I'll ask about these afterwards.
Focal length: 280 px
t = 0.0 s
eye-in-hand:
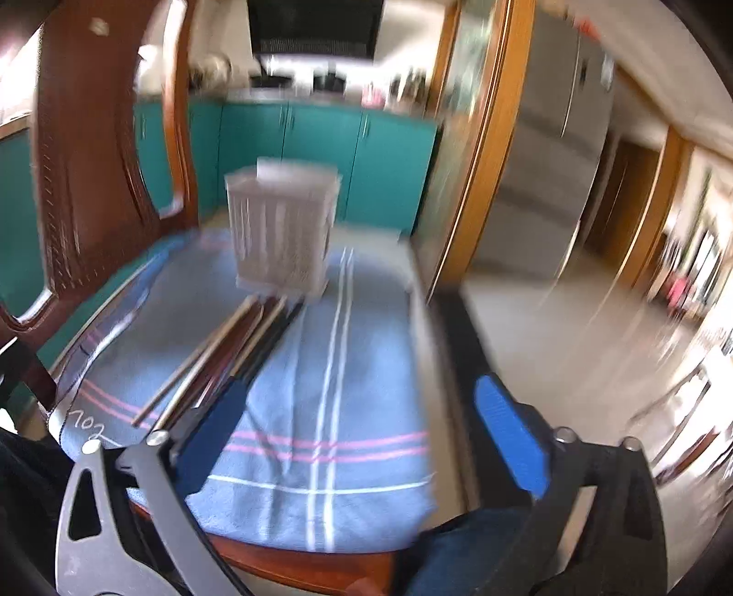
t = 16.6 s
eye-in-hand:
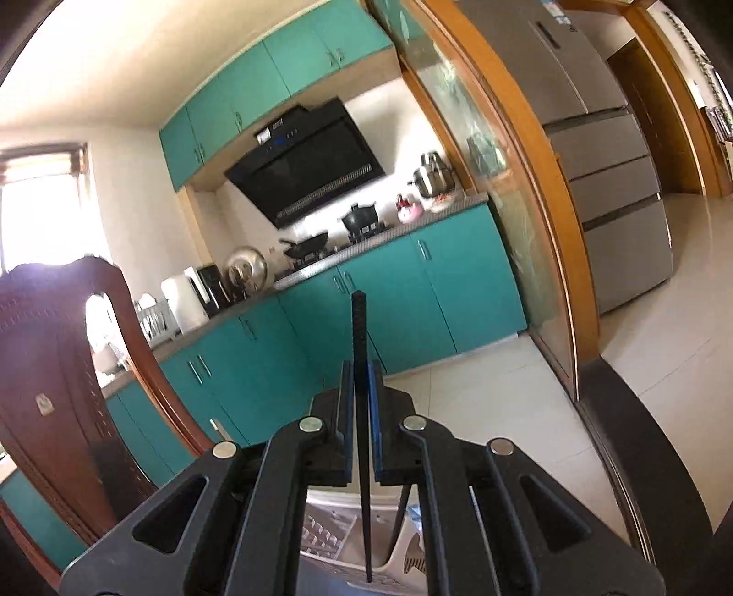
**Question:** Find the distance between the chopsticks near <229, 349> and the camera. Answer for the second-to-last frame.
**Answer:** Around 0.29 m.

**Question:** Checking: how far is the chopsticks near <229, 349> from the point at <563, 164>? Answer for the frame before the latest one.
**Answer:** Around 1.78 m.

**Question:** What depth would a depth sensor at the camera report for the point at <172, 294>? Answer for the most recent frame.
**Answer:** Around 1.01 m.

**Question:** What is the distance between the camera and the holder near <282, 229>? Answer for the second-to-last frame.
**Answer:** Around 0.33 m.

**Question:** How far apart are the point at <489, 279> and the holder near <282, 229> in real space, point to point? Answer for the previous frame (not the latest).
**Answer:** Around 1.53 m.

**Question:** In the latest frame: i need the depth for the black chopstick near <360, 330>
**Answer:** Around 0.11 m.

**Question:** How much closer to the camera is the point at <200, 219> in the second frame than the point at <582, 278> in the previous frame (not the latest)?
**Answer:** 0.37 m.

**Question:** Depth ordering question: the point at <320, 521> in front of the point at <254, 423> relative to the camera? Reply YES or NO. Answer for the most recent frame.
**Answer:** YES.

